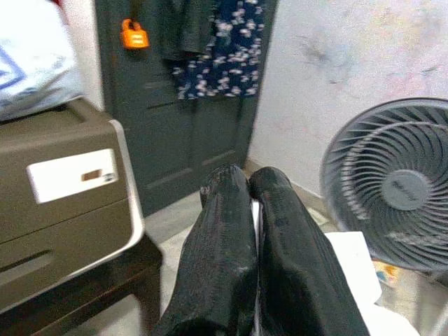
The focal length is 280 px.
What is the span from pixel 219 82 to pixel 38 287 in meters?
0.947

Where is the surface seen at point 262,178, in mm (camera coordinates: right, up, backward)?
(12, -4, -88)

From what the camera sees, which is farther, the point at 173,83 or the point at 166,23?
the point at 173,83

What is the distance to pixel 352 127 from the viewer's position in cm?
45.9

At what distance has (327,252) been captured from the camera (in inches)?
2.41

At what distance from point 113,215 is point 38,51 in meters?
0.268

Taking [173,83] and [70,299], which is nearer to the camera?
[70,299]

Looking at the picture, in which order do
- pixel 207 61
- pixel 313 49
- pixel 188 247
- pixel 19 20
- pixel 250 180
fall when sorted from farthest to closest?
pixel 313 49 → pixel 207 61 → pixel 19 20 → pixel 250 180 → pixel 188 247

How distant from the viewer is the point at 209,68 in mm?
1072

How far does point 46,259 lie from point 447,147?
0.571m

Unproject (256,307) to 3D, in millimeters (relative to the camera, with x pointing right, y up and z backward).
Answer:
(8, -34, -67)

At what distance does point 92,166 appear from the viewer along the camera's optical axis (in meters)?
0.394

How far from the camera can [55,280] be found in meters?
0.393

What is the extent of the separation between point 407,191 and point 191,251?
44.7cm

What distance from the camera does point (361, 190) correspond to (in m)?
0.481

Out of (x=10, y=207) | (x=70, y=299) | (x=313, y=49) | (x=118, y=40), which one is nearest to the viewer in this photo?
(x=10, y=207)

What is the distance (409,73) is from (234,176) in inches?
47.88

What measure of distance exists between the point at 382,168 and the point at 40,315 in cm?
59.0

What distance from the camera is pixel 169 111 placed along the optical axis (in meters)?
1.096

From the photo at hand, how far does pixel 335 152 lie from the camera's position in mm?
483

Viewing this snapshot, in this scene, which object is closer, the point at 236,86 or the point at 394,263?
the point at 394,263

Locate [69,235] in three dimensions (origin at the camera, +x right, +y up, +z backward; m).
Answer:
(-0.215, -0.096, -0.390)

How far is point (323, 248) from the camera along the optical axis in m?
0.062
